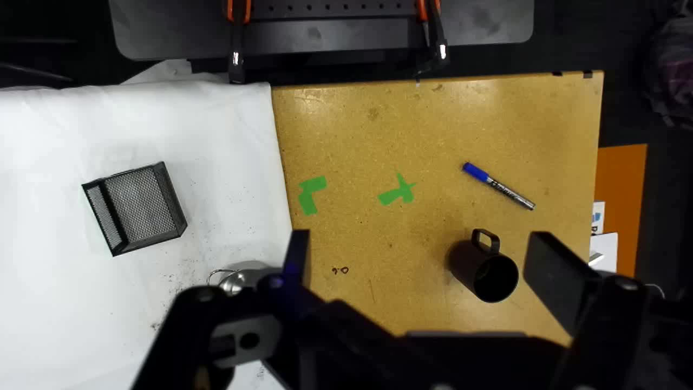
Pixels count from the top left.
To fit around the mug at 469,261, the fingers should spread 3.3 inches.
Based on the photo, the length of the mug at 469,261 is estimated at 4.6 inches.
